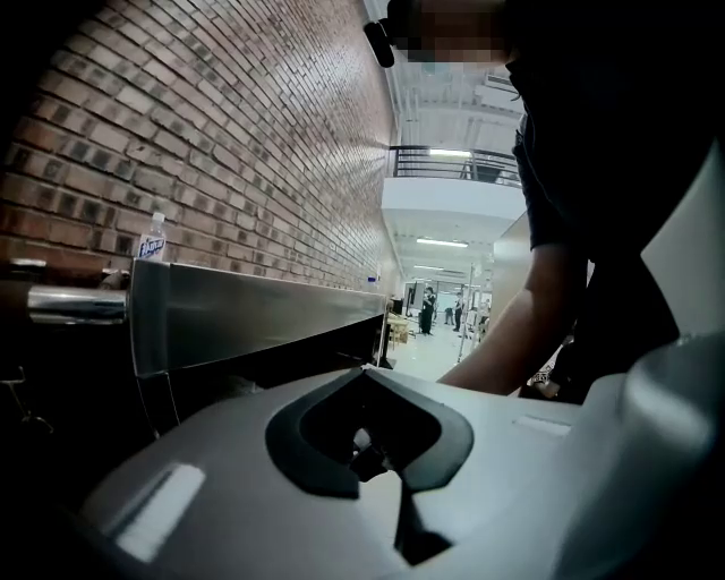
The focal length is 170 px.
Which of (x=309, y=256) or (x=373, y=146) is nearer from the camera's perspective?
(x=309, y=256)

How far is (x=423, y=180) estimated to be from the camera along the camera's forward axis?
7.943 ft

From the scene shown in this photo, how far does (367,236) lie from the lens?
2121 millimetres

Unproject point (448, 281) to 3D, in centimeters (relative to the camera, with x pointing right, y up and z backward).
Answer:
(260.3, 20.1, -489.9)

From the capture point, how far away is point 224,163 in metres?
0.41

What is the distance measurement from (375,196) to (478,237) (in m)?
2.27

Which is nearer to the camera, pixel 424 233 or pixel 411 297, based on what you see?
pixel 424 233

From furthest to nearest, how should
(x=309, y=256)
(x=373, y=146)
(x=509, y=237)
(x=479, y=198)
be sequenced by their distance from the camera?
(x=479, y=198)
(x=373, y=146)
(x=509, y=237)
(x=309, y=256)

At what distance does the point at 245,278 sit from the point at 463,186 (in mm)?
3154

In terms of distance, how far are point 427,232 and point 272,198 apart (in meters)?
3.22

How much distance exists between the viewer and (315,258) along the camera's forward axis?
1.09m

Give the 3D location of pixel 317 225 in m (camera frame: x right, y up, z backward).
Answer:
(-0.291, 0.402, -1.048)

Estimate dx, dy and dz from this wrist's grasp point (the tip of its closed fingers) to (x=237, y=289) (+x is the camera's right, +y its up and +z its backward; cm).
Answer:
(-11.9, 5.2, -2.1)

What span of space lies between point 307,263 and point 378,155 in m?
2.24

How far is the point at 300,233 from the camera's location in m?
0.90

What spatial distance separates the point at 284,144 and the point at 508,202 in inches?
121.18

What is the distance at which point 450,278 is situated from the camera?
4904 millimetres

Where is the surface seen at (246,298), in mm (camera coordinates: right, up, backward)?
(-108, -10, -140)

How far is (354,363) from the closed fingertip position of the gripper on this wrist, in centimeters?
68.2

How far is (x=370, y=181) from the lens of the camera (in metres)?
1.97

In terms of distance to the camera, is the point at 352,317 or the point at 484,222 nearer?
the point at 352,317

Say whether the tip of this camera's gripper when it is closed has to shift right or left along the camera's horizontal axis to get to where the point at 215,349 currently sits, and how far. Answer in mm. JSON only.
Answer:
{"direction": "left", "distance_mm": 129}

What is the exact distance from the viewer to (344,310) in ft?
1.12

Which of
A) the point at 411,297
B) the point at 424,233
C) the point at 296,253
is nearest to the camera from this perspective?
the point at 296,253

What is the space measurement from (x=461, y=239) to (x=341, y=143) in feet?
10.21

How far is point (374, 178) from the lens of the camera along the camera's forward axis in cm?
207.7

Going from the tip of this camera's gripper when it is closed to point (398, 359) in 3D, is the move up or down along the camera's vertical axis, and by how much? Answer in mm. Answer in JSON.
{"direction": "down", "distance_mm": 1330}
